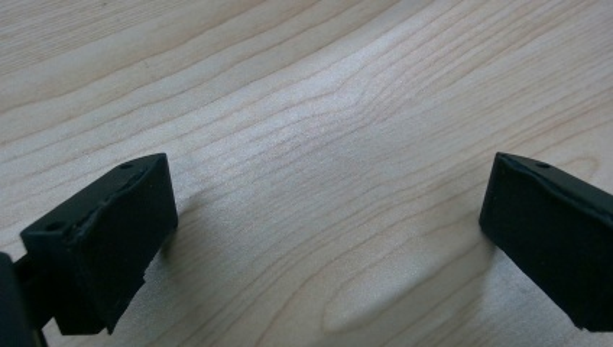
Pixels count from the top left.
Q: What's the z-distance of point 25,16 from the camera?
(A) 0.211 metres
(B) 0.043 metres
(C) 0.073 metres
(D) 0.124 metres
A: (D) 0.124 metres
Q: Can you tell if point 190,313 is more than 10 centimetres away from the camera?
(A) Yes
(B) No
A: (B) No
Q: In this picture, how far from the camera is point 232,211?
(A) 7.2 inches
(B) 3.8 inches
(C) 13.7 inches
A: (B) 3.8 inches
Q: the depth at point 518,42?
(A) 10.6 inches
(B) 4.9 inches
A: (B) 4.9 inches
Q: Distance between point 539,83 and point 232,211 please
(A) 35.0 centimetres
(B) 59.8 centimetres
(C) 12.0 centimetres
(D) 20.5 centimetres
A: (C) 12.0 centimetres
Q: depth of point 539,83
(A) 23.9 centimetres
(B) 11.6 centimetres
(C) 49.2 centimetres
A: (B) 11.6 centimetres
